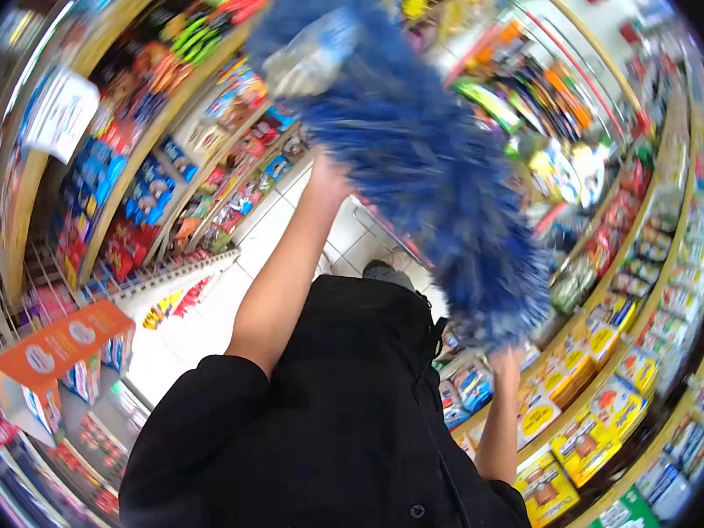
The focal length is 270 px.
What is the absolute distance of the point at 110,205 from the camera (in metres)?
0.35

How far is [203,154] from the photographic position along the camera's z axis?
0.54 meters

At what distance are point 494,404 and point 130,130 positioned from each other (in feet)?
2.43

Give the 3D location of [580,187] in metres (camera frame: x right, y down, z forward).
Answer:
(0.453, -0.151, 0.378)

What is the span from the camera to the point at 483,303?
256 mm

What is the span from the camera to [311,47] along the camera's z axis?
0.13 meters

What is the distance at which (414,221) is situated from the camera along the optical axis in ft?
0.70

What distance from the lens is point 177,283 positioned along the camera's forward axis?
2.402 feet

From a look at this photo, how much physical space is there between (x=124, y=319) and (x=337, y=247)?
96.7cm

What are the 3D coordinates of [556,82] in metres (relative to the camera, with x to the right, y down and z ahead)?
(0.418, -0.364, 0.333)

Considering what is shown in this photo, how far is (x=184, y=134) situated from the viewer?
1.810ft

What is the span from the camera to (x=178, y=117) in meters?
0.56

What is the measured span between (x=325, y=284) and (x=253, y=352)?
17.3cm

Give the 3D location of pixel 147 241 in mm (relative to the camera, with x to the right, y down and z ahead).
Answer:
(-526, -59, 553)

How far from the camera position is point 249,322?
12.11 inches

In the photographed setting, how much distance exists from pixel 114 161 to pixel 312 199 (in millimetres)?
382
